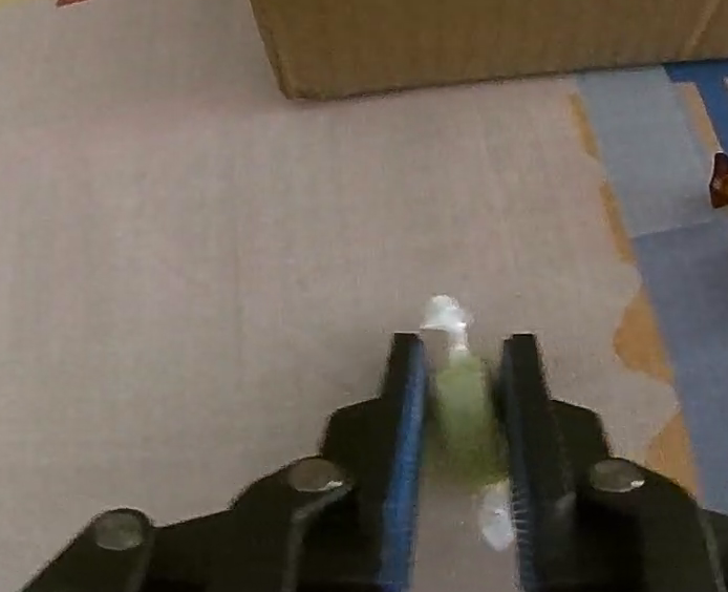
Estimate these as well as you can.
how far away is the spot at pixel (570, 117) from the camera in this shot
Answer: 146 mm
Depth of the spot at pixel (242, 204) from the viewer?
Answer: 149 mm
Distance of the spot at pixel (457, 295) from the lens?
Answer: 136 mm
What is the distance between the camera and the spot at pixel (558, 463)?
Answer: 86 mm
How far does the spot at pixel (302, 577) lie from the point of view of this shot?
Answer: 72 mm
